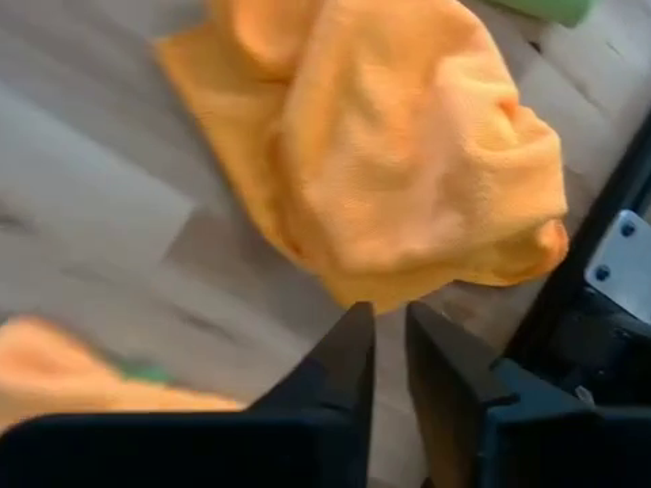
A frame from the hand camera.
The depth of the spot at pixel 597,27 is 0.256 meters.
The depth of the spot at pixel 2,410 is 0.195 meters.
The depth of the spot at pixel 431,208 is 0.198 meters.
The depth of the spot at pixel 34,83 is 0.205 meters.
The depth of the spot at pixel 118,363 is 0.228 meters.
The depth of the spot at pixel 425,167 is 0.200 meters.
